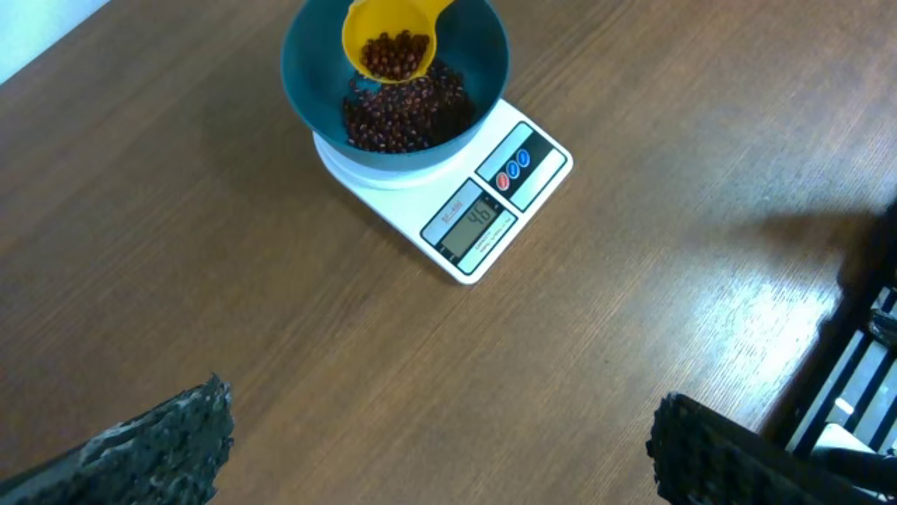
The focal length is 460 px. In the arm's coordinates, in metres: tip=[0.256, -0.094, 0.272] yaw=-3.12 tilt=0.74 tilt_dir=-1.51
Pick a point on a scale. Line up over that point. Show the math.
Scale: at (463, 204)
Going straight down, the gripper lands at: (458, 395)
Gap right in the image ≈ 0.003 m
Gap up in the image ≈ 0.157 m
Image right, in the arm's axes = (cos(yaw), sin(yaw)) = (cos(-3.12), sin(-3.12)) = (-1.000, -0.022)
Image up, in the arm's axes = (-sin(yaw), cos(yaw)) = (0.022, -1.000)
Move = gap right * image right + gap up * image up = 0.003 * (-1.000, -0.022) + 0.157 * (0.022, -1.000) = (0.000, -0.157) m
Goal = tip + move = (0.256, -0.094) + (0.000, -0.157) = (0.256, -0.251) m
Length of the move = sqrt(0.000^2 + (-0.157)^2) = 0.157 m
Lined up already (within 0.02 m)? 0.157 >= 0.02, so no
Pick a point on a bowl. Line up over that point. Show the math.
Bowl: at (474, 51)
Going straight down, the gripper lands at: (458, 395)
Gap right in the image ≈ 0.012 m
Gap up in the image ≈ 0.278 m
Image right, in the arm's axes = (cos(yaw), sin(yaw)) = (cos(-3.12), sin(-3.12)) = (-1.000, -0.022)
Image up, in the arm's axes = (-sin(yaw), cos(yaw)) = (0.022, -1.000)
Move = gap right * image right + gap up * image up = 0.012 * (-1.000, -0.022) + 0.278 * (0.022, -1.000) = (-0.006, -0.278) m
Goal = tip + move = (0.256, -0.094) + (-0.006, -0.278) = (0.250, -0.372) m
Length of the move = sqrt((-0.006)^2 + (-0.278)^2) = 0.278 m
Lined up already (within 0.02 m)? 0.278 >= 0.02, so no
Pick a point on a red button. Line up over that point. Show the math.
Red button: at (502, 181)
Going straight down, the gripper lands at: (458, 395)
Gap right in the image ≈ 0.037 m
Gap up in the image ≈ 0.179 m
Image right, in the arm's axes = (cos(yaw), sin(yaw)) = (cos(-3.12), sin(-3.12)) = (-1.000, -0.022)
Image up, in the arm's axes = (-sin(yaw), cos(yaw)) = (0.022, -1.000)
Move = gap right * image right + gap up * image up = 0.037 * (-1.000, -0.022) + 0.179 * (0.022, -1.000) = (-0.033, -0.180) m
Goal = tip + move = (0.256, -0.094) + (-0.033, -0.180) = (0.223, -0.274) m
Length of the move = sqrt((-0.033)^2 + (-0.180)^2) = 0.183 m
Lined up already (within 0.02 m)? 0.183 >= 0.02, so no
